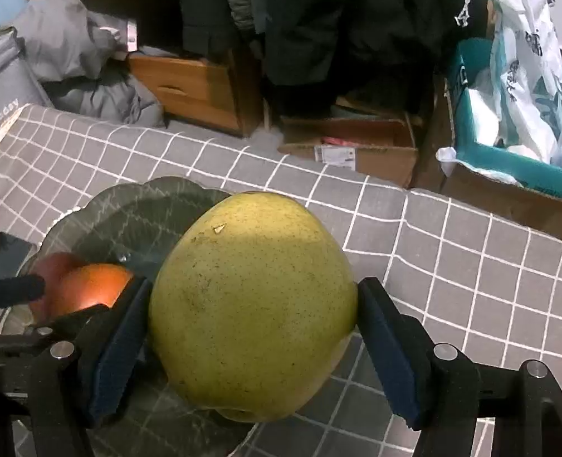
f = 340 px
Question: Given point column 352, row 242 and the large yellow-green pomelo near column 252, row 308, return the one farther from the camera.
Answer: Point column 352, row 242.

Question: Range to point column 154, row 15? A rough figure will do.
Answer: 79cm.

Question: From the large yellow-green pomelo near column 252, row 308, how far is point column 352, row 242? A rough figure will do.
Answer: 19cm.

